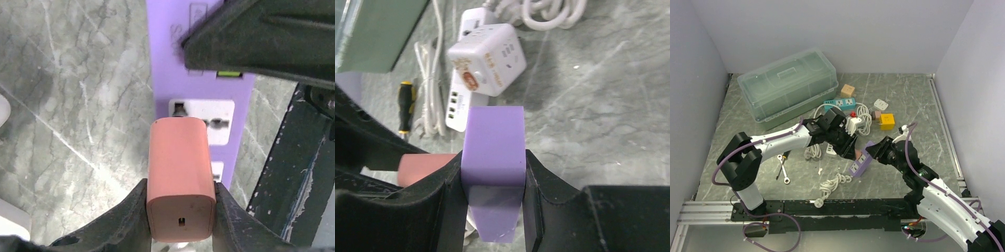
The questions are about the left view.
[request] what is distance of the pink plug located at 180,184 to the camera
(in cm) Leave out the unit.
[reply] 11.1
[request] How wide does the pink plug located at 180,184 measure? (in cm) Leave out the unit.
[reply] 2.5
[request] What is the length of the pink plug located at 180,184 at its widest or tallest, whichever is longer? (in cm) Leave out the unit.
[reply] 5.4
